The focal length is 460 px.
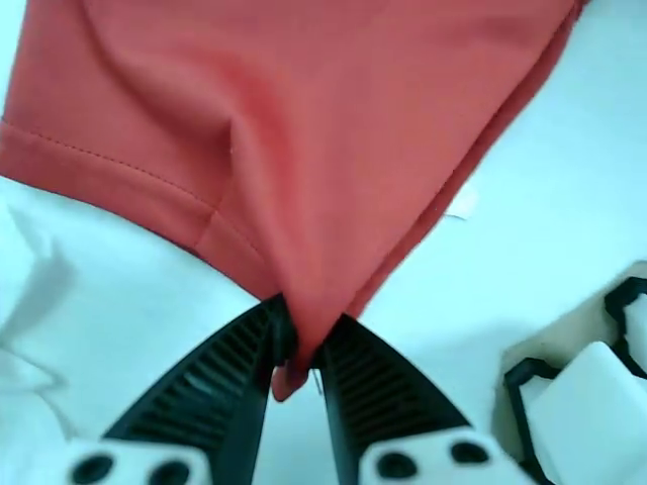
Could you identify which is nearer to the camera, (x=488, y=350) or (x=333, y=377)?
(x=333, y=377)

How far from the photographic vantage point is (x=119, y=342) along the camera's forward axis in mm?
202

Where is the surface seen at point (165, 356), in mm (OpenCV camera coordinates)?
(-71, 51, 205)

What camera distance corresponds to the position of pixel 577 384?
0.524ft

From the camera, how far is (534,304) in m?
0.190

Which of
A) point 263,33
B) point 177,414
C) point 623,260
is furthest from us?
point 623,260

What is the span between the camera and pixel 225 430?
8.3 cm

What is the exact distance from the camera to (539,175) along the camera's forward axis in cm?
16.9

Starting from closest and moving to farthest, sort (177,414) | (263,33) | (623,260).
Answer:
(177,414) < (263,33) < (623,260)

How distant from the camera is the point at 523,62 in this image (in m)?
0.149

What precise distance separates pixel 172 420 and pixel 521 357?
0.166m

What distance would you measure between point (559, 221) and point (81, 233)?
0.187 metres

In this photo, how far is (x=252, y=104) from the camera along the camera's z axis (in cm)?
14.8

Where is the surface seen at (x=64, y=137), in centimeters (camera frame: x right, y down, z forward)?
(-9.1, -3.7, 16.1)

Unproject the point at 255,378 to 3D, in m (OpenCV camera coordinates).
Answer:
(-0.015, 0.030, 0.099)

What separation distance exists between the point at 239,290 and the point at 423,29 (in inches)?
4.68

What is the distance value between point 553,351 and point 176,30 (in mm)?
196

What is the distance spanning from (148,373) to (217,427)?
0.142 metres

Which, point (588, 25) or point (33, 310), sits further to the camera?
point (33, 310)

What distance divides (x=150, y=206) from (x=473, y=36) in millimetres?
126

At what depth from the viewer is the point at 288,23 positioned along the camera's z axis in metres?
0.145

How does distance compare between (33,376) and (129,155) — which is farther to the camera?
(33,376)

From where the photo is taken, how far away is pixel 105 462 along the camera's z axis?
0.073 metres
